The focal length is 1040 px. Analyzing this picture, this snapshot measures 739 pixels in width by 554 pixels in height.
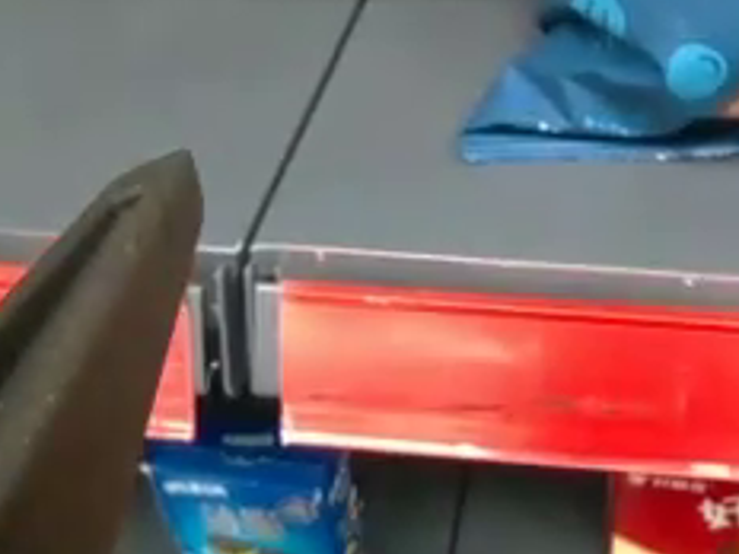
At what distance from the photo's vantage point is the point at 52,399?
3.61 inches

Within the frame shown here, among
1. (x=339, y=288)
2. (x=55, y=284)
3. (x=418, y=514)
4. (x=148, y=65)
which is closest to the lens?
(x=55, y=284)

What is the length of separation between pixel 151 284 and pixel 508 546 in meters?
0.612

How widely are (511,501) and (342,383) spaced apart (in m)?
0.474

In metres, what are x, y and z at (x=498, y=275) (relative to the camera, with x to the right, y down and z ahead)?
(0.032, 0.000, 0.253)

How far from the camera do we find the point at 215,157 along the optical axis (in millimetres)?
298

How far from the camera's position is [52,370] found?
9.5cm

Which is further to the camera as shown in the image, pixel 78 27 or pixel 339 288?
pixel 78 27

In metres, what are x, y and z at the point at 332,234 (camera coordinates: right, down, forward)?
(-0.008, -0.011, 0.267)

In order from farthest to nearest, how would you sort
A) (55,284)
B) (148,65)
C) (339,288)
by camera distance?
1. (148,65)
2. (339,288)
3. (55,284)

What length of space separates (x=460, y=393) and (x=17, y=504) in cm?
18.0

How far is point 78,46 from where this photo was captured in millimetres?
351

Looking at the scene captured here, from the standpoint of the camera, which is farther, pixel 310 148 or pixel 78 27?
pixel 78 27

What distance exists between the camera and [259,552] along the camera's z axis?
2.072ft

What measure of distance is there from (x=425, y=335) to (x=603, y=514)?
1.599 ft

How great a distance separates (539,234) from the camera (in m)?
0.260

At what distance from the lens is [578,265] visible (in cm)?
25.0

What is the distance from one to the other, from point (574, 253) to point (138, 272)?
161 millimetres

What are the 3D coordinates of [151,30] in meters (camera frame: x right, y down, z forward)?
(-0.071, -0.082, 0.355)

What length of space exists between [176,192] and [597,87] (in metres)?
0.175

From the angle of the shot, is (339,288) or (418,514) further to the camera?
(418,514)

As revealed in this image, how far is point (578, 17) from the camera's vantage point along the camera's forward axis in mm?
278

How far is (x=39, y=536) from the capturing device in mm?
88
